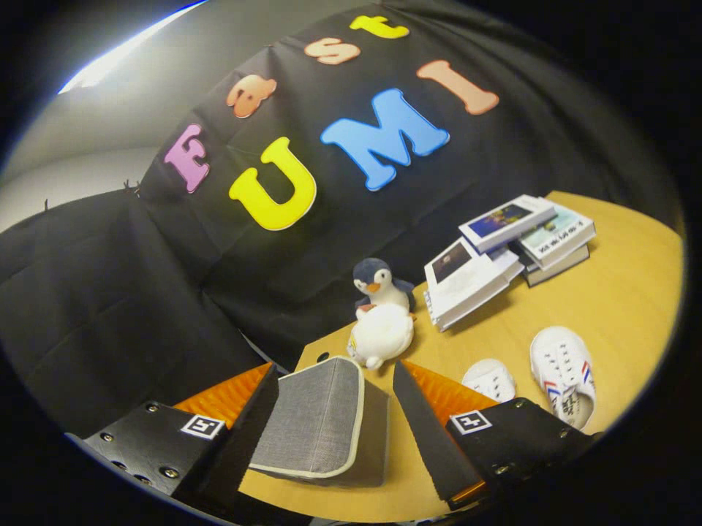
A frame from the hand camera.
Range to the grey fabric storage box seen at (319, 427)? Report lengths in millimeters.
231 millimeters

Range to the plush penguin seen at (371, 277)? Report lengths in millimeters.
603 millimeters

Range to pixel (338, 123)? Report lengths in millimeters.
688 millimeters

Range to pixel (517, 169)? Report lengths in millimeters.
630 millimeters

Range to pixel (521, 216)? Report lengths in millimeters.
476 millimeters

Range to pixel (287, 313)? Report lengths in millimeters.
979 millimeters

